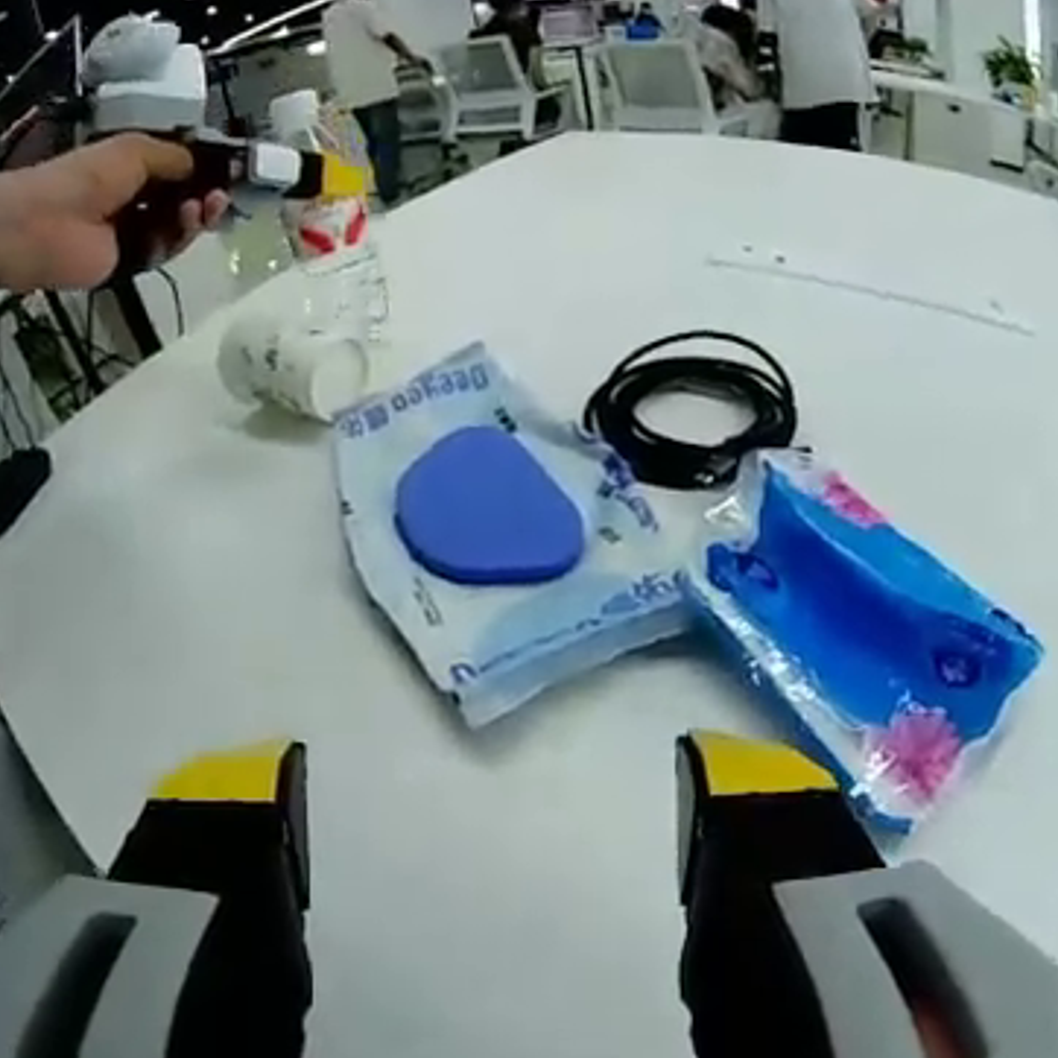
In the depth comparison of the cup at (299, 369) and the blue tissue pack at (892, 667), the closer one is the blue tissue pack.
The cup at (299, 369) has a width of 2.0 in.
